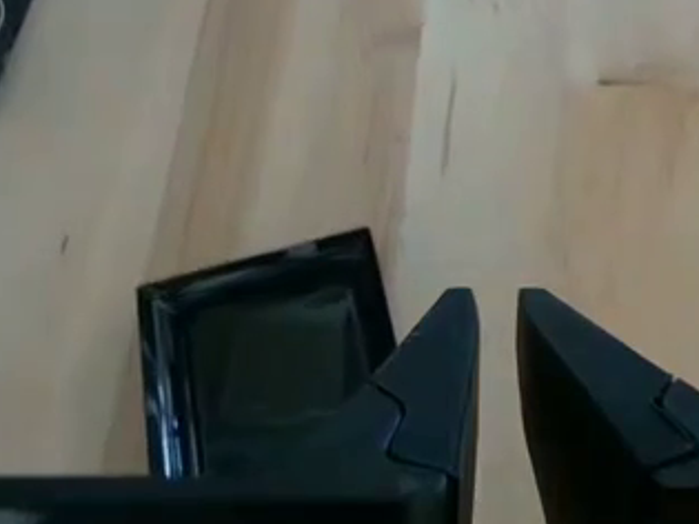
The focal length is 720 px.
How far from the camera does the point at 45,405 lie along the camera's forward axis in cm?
20.6

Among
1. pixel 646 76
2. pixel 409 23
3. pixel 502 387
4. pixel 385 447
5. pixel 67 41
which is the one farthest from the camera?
pixel 67 41

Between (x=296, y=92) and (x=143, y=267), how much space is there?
0.070 m

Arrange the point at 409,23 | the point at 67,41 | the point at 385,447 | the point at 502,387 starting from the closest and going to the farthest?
the point at 385,447, the point at 502,387, the point at 409,23, the point at 67,41

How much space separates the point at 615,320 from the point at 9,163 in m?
0.188

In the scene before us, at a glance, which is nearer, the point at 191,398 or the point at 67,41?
the point at 191,398

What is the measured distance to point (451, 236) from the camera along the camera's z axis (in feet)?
0.664

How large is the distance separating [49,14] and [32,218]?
0.079 meters

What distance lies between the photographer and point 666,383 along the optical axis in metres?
0.072

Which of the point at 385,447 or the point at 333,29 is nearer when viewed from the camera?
the point at 385,447

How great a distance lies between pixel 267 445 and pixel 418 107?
0.348ft

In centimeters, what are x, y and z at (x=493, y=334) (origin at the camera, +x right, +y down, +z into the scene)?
(3.8, 1.9, 19.0)

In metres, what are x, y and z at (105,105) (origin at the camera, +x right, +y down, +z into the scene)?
(-0.077, -0.050, 0.240)

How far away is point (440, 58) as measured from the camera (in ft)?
0.736

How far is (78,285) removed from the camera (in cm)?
21.7

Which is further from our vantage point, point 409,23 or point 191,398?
point 409,23

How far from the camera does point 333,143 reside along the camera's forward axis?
220mm

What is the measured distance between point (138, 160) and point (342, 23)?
0.078 m

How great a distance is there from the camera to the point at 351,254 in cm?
19.3

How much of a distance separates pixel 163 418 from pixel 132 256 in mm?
51

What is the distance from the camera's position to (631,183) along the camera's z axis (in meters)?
0.197

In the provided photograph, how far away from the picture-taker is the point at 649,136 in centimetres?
20.1

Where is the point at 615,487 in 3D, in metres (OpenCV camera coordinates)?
(0.024, 0.021, 0.065)
